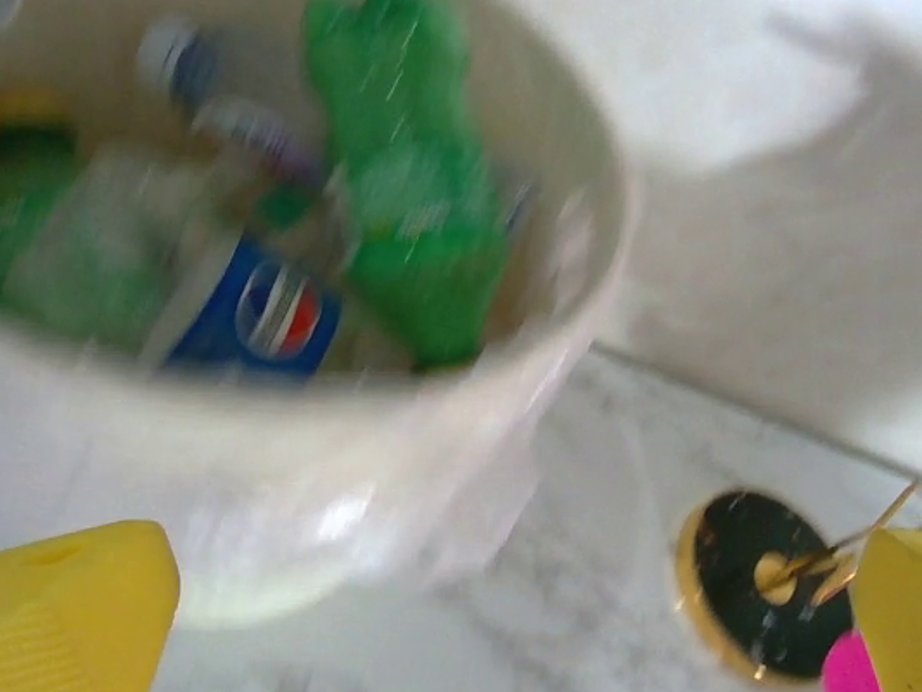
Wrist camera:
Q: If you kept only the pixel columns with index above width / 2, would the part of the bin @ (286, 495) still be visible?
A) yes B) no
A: B
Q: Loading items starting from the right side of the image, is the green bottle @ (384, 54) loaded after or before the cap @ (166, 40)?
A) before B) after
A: A
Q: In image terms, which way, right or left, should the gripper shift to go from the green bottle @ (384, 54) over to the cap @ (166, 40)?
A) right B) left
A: B
